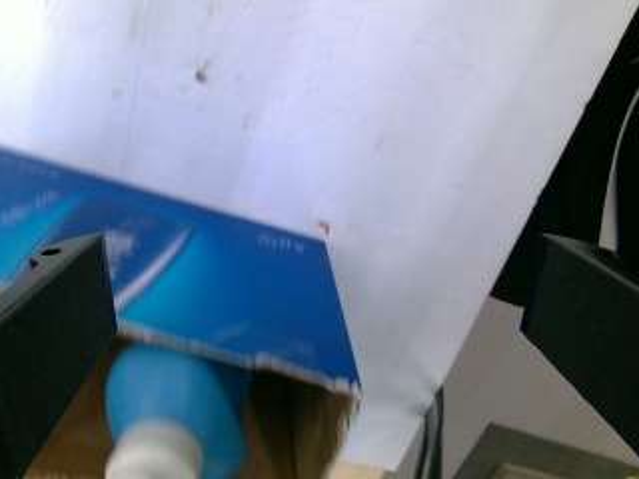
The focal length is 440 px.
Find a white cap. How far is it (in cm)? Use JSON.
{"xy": [156, 454], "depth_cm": 15.0}
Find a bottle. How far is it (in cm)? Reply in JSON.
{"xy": [174, 394], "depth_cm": 16.7}
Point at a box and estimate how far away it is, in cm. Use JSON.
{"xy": [224, 292], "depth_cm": 20.9}
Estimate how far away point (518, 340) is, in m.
1.09
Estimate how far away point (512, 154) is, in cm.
30.6
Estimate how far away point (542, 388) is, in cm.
114.0
